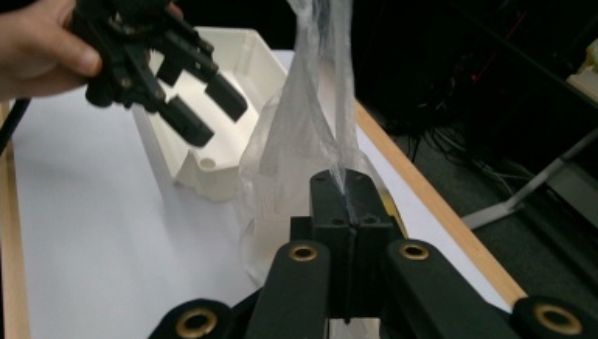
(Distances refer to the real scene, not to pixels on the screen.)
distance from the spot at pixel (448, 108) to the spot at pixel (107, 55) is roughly 213cm
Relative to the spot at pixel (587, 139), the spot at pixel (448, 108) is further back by 72cm.
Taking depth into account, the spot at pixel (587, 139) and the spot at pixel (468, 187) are 57cm apart.
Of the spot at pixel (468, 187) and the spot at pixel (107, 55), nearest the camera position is the spot at pixel (107, 55).
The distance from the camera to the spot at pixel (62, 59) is 24cm.
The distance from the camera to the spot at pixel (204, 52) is 30cm.
